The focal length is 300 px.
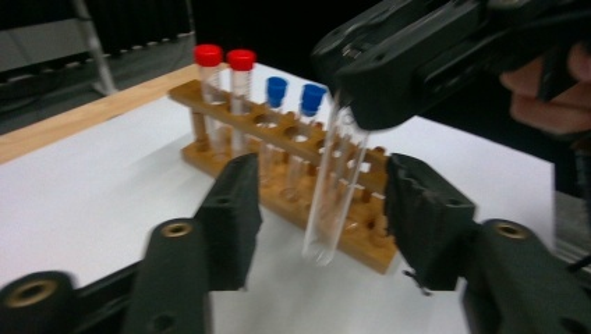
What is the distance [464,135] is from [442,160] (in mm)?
81

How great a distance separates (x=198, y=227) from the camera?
7.2cm

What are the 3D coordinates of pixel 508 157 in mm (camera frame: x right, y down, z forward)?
(272, -12, 385)

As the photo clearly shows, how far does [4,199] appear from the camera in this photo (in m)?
0.277

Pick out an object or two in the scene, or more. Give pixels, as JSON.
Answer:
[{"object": "clear tube", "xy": [335, 188]}]

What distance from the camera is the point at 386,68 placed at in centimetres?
8.1

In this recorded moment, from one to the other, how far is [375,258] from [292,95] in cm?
30.3

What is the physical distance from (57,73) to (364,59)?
7.542 feet

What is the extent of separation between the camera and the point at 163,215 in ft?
0.910

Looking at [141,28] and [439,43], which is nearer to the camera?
[439,43]

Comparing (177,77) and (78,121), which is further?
(177,77)

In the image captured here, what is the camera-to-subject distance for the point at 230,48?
4.252 ft

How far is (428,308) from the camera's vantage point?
22.7 centimetres

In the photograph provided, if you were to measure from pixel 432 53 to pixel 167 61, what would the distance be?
7.324 feet

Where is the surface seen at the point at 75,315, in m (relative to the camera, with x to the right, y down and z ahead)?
(-0.042, 0.028, 0.057)

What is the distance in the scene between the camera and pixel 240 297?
8.81 inches

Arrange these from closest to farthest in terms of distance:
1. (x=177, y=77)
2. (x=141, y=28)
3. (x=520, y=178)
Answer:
(x=520, y=178)
(x=177, y=77)
(x=141, y=28)

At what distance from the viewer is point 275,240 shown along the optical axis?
26.5cm
